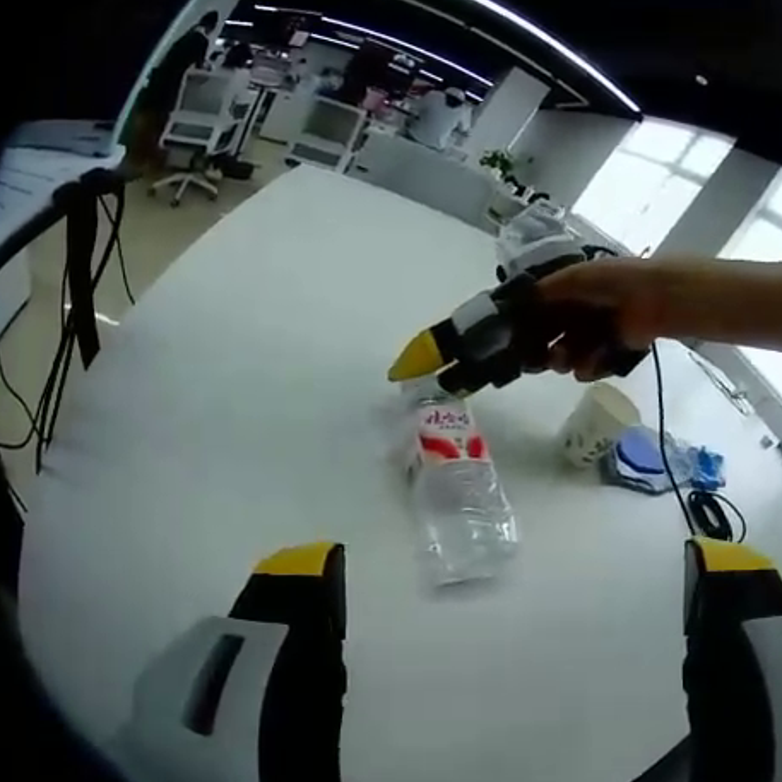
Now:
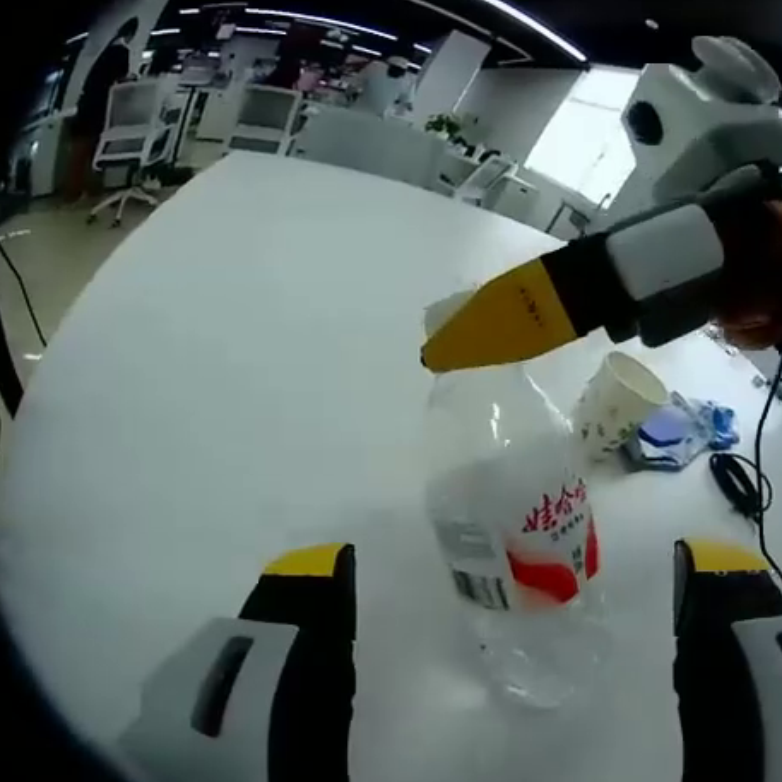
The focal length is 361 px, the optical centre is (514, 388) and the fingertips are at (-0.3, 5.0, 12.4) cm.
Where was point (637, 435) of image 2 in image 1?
[615, 453]
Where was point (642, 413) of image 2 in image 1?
[615, 432]
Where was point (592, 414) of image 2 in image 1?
[576, 427]
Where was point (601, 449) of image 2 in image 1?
[581, 458]
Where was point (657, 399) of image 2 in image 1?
[628, 422]
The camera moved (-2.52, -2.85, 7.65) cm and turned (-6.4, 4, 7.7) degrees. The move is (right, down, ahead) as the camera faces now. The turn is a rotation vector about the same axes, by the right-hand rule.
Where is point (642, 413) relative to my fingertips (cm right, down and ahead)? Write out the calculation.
Same point in image 1: (615, 432)
Lens distortion: small
Corrected for the turn = (615, 432) rotated by (6.4, -4, -7.7) degrees = (590, 379)
Parallax in x = 590 − 642 = -52 px
Pixels from centre = 590 − 514 = 76 px
Depth = (focal length × move right − pixels from centre × move ahead) ÷ parallax = (361 × (-2.52) − 76 × 7.65) ÷ (-52) = (-909.72 − 581.4) ÷ (-52) = -1491.12 ÷ (-52) = 28.7 cm
Right of the camera ≈ 10.6 cm
Down from the camera ≈ 2.1 cm
From the fingertips = (right, down, depth) − fingertips = (10.6, 2.1, 28.7) − (-0.3, 5.0, 12.4) = (10.9, -2.9, 16.3) cm
Is that point where the fingertips would close? no
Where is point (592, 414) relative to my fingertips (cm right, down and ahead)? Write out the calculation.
Same point in image 1: (576, 427)
Lens distortion: small
Corrected for the turn = (576, 427) rotated by (6.4, -4, -7.7) degrees = (552, 380)
Parallax in x = 552 − 592 = -40 px
Pixels from centre = 552 − 514 = 38 px
Depth = (focal length × move right − pixels from centre × move ahead) ÷ parallax = (361 × (-2.52) − 38 × 7.65) ÷ (-40) = (-909.72 − 290.7) ÷ (-40) = -1200.42 ÷ (-40) = 30.0 cm
Right of the camera ≈ 6.6 cm
Down from the camera ≈ 2.3 cm
From the fingertips = (right, down, depth) − fingertips = (6.6, 2.3, 30.0) − (-0.3, 5.0, 12.4) = (6.9, -2.7, 17.6) cm
Is that point where the fingertips would close? no
